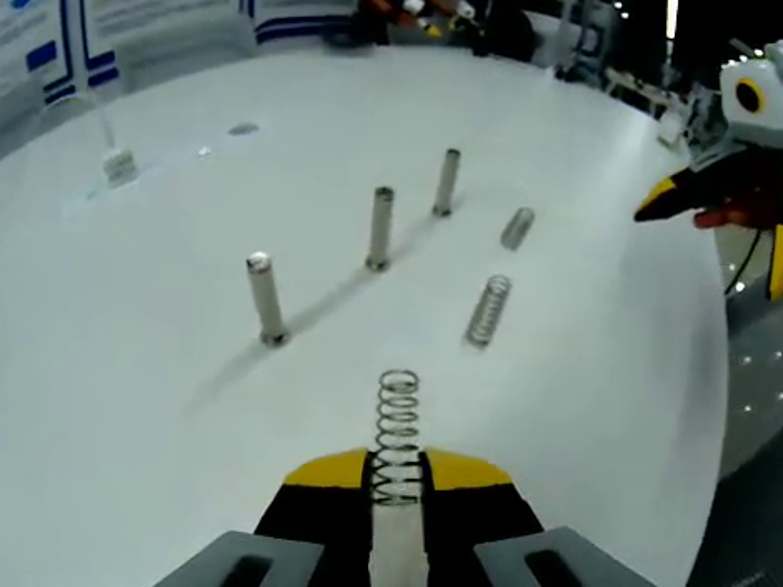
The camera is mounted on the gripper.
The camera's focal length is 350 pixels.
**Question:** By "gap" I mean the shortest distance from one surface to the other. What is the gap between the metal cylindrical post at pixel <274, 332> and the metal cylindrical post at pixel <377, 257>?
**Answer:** 7.4 centimeters

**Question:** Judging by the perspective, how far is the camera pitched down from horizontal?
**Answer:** 46 degrees

